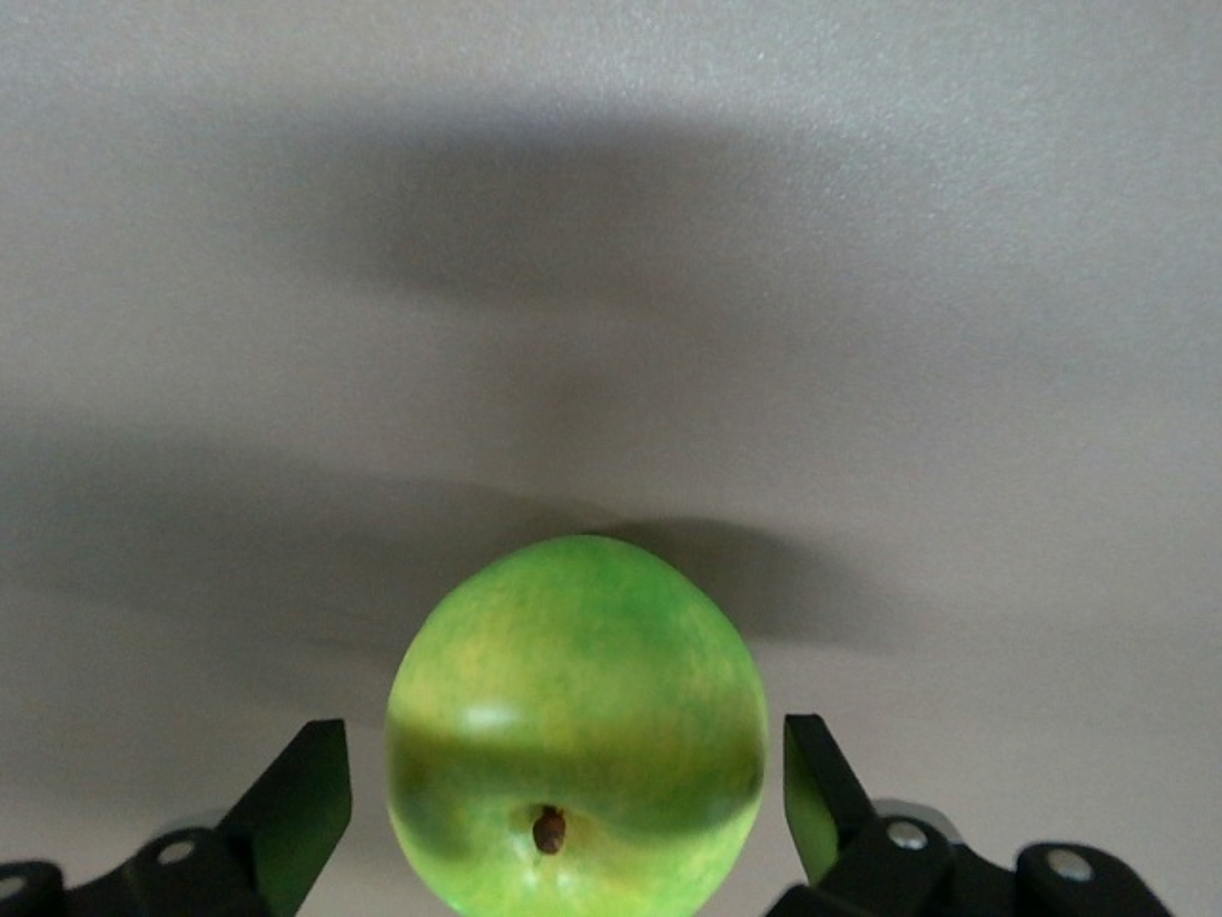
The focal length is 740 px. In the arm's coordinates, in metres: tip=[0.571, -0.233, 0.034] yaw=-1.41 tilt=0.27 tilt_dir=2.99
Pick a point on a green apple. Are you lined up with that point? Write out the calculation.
Green apple: at (579, 715)
Spot straight below the gripper: (566, 730)
Error right in the image ≈ 0.006 m
Error up in the image ≈ 0.024 m
Image right, in the arm's axes = (cos(yaw), sin(yaw)) = (cos(-1.41), sin(-1.41)) = (0.160, -0.987)
Image up, in the arm's axes = (-sin(yaw), cos(yaw)) = (0.987, 0.160)
Move = error right × image right + error up × image up = 0.006 × (0.160, -0.987) + 0.024 × (0.987, 0.160) = (0.025, -0.002) m
New position = tip + move = (0.571, -0.233) + (0.025, -0.002) = (0.596, -0.235) m
Length of the move = √(0.025² + (-0.002)²) = 0.025 m
Lined up (within 0.02 m)? 0.025 ≥ 0.02, so no
